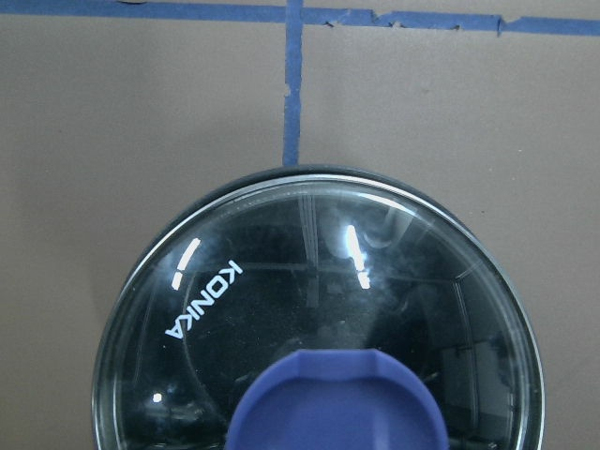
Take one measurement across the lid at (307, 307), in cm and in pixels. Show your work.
Real span: about 17.7 cm
Edges: (114, 307), (520, 307)
Span in the image = 520 - 114 = 406 px
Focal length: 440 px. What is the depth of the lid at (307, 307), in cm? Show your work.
Distance from the camera = focal length * real span / span in the image = 440 * 17.7 / 406 = 19.2 cm
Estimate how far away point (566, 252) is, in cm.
27.2
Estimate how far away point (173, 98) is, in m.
0.259
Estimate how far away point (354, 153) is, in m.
0.264
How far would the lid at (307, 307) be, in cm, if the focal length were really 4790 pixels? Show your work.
Distance from the camera = focal length * real span / span in the image = 4790 * 17.7 / 406 = 208.8 cm
